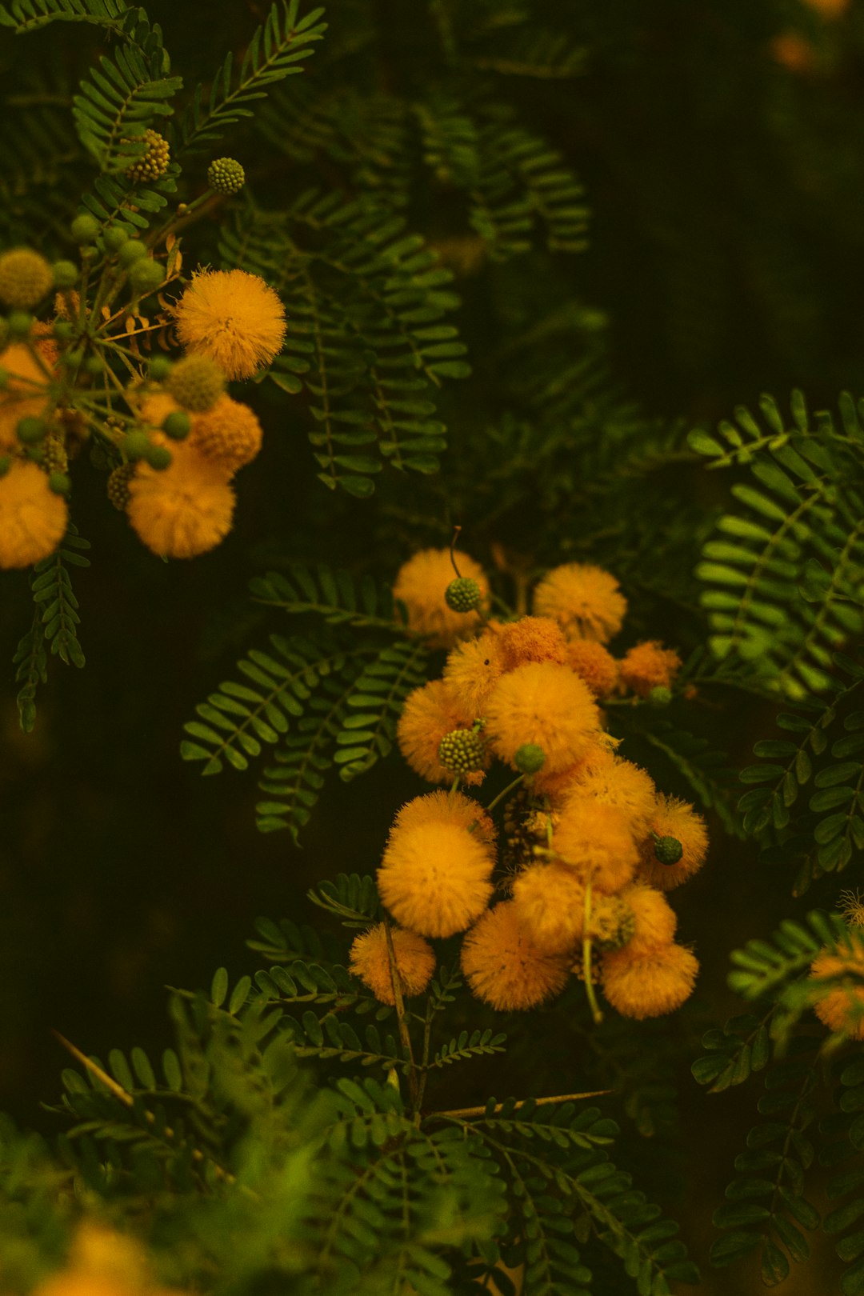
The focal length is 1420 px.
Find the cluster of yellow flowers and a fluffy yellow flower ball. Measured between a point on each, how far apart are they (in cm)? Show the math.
Cluster of yellow flowers: pixel (550, 806), depth ≈ 15.9 cm
Fluffy yellow flower ball: pixel (510, 962), depth ≈ 15.3 cm
Offset in the image plane ≈ 1.7 cm
Depth offset = 15.9 - 15.3 = 0.6 cm
Total distance = √(offset in the image plane² + depth offset²) = √(1.7² + 0.6²) = 1.8 cm
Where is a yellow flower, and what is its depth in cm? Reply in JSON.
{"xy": [435, 876], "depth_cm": 15.1}
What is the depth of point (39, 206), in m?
0.196
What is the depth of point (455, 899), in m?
0.151
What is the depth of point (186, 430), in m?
0.141
